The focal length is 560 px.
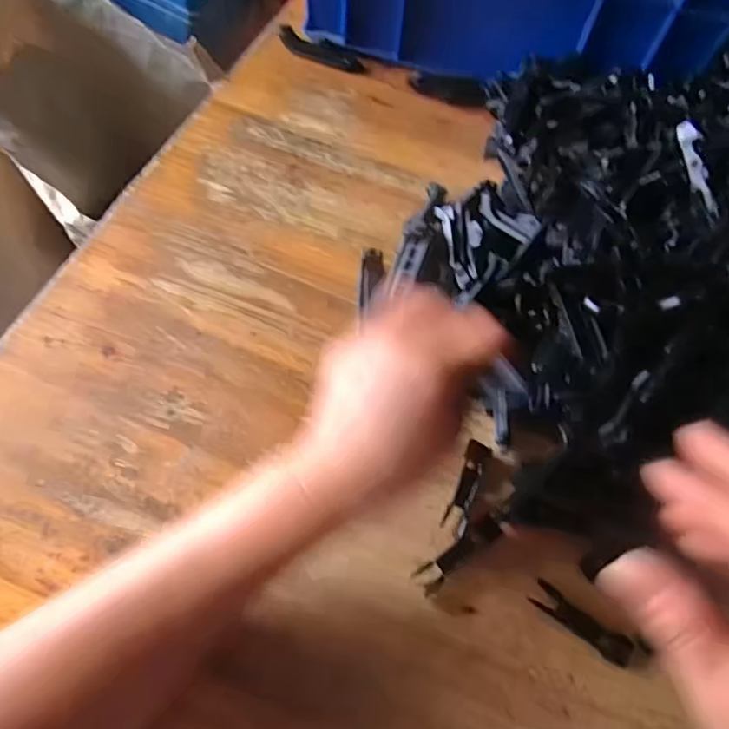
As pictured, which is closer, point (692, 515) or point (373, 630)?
point (692, 515)

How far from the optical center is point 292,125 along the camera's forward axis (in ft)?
1.499

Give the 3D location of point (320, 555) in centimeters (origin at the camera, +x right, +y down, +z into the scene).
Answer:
(-2.4, 10.4, 30.2)

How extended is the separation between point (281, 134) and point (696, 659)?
42.8 centimetres

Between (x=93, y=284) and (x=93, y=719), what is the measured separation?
258mm

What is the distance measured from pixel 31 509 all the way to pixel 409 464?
0.219 m

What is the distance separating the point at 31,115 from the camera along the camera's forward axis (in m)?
0.788

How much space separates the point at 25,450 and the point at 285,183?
25.5cm

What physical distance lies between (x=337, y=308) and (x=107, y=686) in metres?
0.239

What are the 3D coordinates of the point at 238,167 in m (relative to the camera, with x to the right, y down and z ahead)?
(-0.098, -0.153, 0.432)

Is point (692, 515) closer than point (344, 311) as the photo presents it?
Yes

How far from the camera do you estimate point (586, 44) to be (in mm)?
428

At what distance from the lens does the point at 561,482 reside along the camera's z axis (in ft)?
1.058

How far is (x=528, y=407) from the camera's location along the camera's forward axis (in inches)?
13.19

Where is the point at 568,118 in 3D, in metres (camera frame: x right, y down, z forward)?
(0.146, -0.176, 0.397)

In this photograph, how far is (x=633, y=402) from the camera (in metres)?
0.315

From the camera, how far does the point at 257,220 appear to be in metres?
0.410

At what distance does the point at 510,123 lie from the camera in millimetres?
414

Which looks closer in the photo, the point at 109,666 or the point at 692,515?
the point at 692,515

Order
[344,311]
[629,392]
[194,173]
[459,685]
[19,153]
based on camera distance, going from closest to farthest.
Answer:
[459,685], [629,392], [344,311], [194,173], [19,153]

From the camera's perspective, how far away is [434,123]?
46.8 cm

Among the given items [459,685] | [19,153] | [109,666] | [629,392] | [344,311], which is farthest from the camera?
[19,153]

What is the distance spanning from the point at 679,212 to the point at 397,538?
251 millimetres
